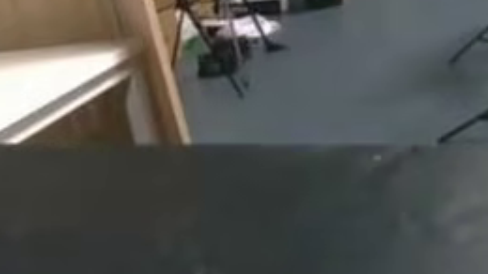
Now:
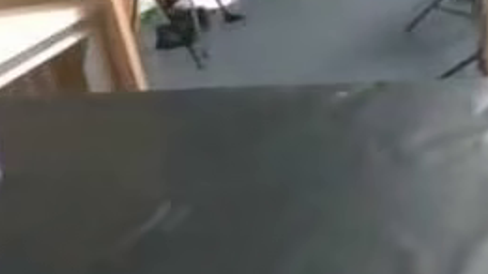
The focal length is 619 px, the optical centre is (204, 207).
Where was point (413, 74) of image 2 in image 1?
[456, 108]
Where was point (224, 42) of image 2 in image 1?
[265, 72]
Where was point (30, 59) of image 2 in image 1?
[75, 99]
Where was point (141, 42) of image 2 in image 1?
[182, 75]
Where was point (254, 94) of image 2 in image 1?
[290, 153]
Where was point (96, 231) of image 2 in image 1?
out of view
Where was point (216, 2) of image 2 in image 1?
[258, 31]
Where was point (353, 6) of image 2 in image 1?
[396, 37]
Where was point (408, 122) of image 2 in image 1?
[441, 192]
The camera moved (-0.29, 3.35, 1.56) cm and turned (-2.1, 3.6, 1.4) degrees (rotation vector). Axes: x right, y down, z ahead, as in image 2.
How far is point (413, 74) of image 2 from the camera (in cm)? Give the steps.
In image 1: (456, 108)
Lens distortion: small
Corrected for the turn = (456, 108) rotated by (2.1, -3.6, -1.4) degrees = (411, 82)
Parallax in y = 82 − 74 = 8 px, too small to triangulate
Estimated depth ≈ 273.3 cm
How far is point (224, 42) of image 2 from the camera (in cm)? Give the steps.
In image 1: (265, 72)
Lens distortion: small
Corrected for the turn = (265, 72) rotated by (2.1, -3.6, -1.4) degrees = (223, 48)
Parallax in y = 48 − 42 = 6 px, too small to triangulate
Estimated depth ≈ 372.5 cm
